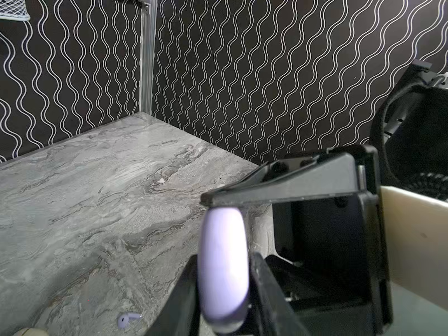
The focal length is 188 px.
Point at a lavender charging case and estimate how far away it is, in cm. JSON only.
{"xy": [222, 278], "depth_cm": 7.1}
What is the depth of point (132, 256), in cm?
36.5
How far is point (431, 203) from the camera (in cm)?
8.9
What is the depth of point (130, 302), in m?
0.311
